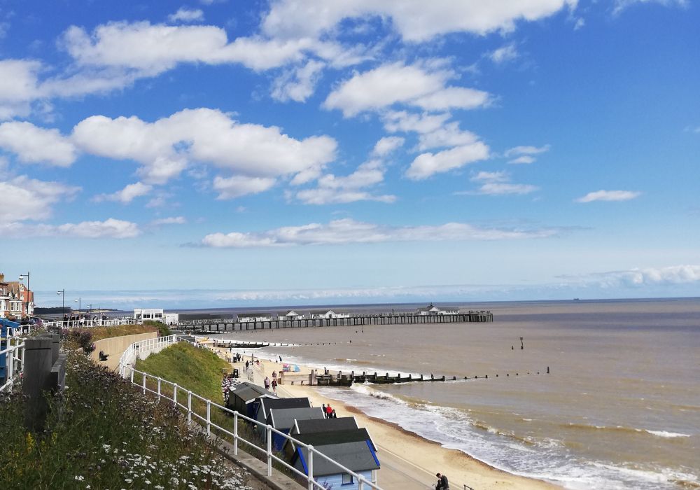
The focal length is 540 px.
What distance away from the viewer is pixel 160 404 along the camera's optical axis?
1155 cm

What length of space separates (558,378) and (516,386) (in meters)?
7.16

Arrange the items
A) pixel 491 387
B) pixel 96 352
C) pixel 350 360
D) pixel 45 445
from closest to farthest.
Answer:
pixel 45 445 → pixel 96 352 → pixel 491 387 → pixel 350 360

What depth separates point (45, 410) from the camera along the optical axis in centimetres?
696

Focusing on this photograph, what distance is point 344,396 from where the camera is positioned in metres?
41.2

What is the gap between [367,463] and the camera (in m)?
15.6

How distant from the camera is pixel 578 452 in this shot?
1027 inches

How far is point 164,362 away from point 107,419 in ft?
79.9

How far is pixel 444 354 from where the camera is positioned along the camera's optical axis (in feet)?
233

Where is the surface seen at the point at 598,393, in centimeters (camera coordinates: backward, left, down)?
(-4188, -1940, 1154)

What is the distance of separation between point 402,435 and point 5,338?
20.6 m

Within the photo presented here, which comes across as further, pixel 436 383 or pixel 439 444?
pixel 436 383

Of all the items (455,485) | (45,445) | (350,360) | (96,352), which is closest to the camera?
(45,445)

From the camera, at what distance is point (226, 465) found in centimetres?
909

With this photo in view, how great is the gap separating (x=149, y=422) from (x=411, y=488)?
13634mm

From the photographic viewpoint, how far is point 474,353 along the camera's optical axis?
72.3 meters

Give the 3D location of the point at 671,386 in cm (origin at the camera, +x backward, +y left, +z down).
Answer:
(-4494, -2692, 1186)

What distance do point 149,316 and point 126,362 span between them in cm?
5358

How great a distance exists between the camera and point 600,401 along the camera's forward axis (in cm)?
3856

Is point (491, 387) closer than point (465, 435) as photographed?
No

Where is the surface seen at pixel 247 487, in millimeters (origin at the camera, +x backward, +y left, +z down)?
(-7434, 1420, 3357)

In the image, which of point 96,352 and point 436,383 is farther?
point 436,383

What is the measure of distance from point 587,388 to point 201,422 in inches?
1554
